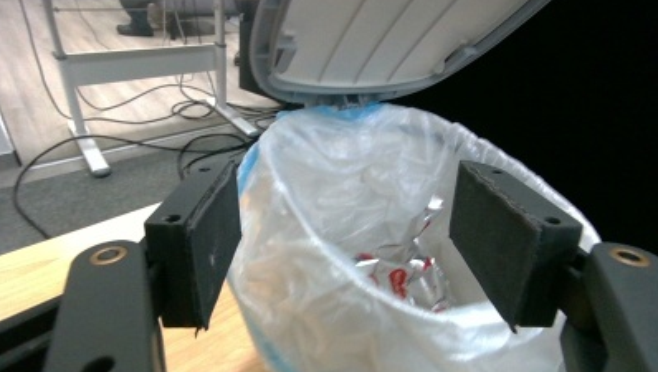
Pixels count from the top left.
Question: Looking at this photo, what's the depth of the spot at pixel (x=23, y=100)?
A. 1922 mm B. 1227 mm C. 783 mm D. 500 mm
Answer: A

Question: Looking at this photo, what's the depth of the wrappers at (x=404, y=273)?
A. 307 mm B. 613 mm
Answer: A

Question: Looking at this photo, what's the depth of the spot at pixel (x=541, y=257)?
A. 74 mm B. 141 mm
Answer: A

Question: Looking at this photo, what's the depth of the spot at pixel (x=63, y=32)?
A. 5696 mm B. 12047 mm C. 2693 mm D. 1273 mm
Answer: C

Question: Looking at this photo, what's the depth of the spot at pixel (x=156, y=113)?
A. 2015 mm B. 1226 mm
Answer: A

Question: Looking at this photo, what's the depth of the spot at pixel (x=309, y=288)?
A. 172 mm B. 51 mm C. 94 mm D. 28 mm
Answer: A

